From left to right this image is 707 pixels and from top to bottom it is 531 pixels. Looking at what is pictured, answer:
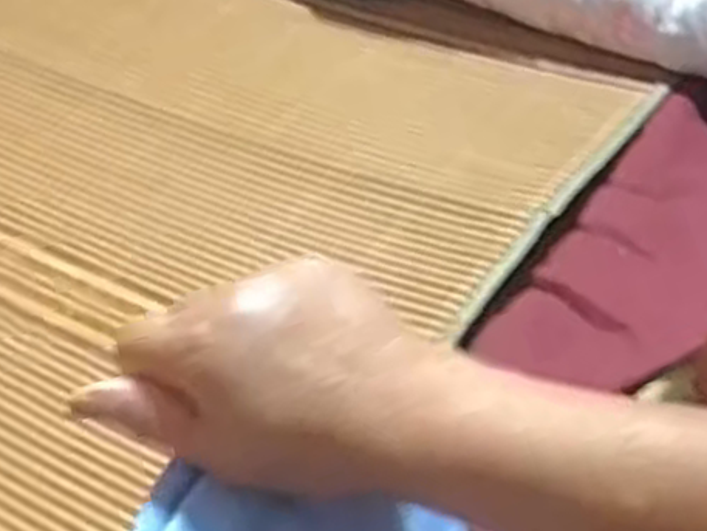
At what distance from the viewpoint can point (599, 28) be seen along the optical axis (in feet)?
2.456

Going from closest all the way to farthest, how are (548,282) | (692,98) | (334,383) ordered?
(334,383)
(548,282)
(692,98)

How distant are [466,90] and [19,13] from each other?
0.398m

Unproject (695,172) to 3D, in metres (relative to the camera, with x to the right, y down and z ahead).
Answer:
(0.215, -0.057, 0.693)

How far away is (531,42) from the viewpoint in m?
0.796

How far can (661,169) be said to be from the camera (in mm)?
689

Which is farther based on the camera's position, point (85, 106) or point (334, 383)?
point (85, 106)

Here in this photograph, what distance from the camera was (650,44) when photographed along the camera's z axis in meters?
0.728

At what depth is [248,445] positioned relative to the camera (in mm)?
426

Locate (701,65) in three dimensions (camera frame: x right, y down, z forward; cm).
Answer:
(22.7, -13.0, 71.4)

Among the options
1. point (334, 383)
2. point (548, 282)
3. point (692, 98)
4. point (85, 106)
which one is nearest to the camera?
point (334, 383)

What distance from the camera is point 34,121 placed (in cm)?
83.1

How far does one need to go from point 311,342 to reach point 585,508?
0.115 metres

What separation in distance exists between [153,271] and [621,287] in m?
0.281

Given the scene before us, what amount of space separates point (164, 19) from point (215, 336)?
538mm

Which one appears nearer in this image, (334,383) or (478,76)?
(334,383)

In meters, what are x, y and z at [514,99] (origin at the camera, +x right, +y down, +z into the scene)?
(0.106, -0.109, 0.739)

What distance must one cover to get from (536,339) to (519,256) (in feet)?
0.161

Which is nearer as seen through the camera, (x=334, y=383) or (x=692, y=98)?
(x=334, y=383)

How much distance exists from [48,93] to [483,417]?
0.551 meters

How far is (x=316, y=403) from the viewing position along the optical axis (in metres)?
0.419

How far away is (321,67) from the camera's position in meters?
0.822

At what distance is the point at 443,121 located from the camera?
0.741 m
